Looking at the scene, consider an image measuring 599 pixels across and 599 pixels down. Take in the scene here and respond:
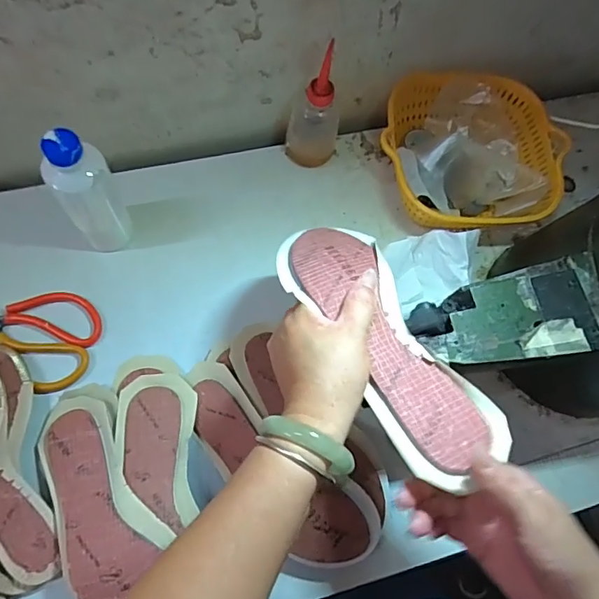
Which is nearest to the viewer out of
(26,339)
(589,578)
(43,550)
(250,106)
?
(589,578)

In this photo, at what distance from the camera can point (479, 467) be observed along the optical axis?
302 millimetres

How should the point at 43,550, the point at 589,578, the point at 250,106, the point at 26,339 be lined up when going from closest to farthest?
1. the point at 589,578
2. the point at 43,550
3. the point at 26,339
4. the point at 250,106

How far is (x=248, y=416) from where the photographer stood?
1.615 ft

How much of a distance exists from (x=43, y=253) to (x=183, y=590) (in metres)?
0.439

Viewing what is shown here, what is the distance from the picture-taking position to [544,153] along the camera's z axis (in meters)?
0.586

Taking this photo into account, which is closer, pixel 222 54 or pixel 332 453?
pixel 332 453

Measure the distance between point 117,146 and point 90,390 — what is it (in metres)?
0.287

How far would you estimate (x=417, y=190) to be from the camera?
52.7cm

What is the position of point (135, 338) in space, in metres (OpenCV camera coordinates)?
(-0.185, 0.044, 0.538)

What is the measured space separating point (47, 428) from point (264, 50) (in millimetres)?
451

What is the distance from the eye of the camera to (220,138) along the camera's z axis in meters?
0.604

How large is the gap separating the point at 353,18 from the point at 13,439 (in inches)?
21.29

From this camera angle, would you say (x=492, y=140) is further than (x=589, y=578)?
Yes

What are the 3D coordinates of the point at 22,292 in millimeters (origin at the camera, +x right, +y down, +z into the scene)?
(-314, -8, 542)

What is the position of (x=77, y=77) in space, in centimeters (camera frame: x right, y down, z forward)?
(-22.0, -22.0, 47.4)

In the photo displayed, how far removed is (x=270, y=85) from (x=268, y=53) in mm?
55

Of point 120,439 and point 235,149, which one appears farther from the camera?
point 235,149

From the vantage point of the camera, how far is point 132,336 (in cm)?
53.8

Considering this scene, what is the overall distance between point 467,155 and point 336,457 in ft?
1.299

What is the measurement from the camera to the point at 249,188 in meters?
0.598

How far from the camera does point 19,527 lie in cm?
44.8

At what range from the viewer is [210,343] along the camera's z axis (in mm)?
534
